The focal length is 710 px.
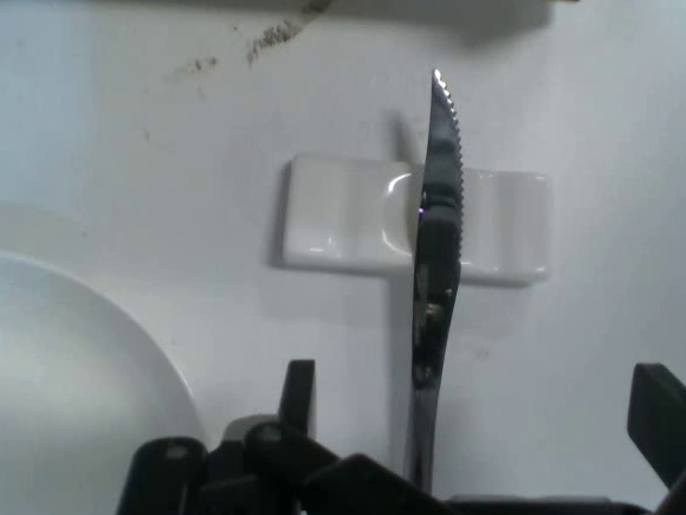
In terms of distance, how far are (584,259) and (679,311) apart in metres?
0.04

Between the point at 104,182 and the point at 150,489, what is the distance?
197mm

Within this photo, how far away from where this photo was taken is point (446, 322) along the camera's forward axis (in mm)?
275

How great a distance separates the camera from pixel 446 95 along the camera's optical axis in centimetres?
28.0

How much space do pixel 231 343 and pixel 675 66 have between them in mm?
217

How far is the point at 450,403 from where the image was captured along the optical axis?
0.941 ft

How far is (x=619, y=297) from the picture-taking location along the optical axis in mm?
295

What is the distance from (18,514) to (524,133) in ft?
0.81

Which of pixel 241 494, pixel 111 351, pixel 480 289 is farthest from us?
pixel 480 289

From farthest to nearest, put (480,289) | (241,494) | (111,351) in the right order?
(480,289)
(111,351)
(241,494)

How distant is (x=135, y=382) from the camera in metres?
0.27

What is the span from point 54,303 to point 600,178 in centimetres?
22.1

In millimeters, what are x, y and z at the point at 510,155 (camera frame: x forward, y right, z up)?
(296, 69, 42)

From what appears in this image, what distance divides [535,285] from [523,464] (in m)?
0.07

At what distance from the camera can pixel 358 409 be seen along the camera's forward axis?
284mm

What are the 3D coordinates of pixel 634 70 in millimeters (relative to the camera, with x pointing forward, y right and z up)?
(302, 121, 78)

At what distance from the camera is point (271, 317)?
0.28 m

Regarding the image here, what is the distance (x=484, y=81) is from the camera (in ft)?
0.97

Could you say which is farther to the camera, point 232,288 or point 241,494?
point 232,288

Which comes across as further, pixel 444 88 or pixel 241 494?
pixel 444 88

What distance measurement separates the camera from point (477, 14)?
0.30 metres

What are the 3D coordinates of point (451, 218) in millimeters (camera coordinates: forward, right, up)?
(269, 41, 15)
